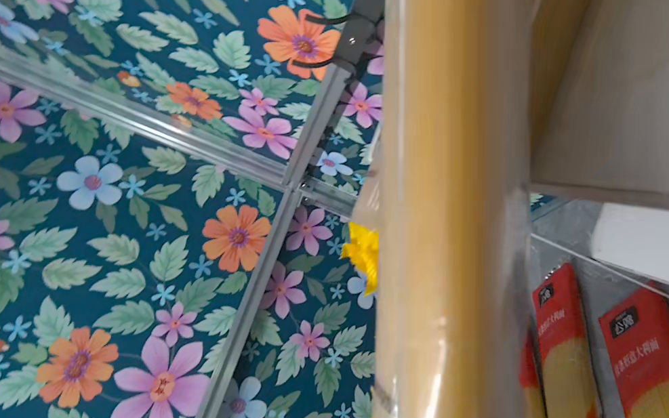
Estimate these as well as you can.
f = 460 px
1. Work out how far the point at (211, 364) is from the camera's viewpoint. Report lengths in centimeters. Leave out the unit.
83.3
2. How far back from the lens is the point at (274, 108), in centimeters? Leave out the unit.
77.0
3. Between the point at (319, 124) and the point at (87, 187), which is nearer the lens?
point at (319, 124)
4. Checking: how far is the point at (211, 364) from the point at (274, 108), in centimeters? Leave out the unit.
41.3
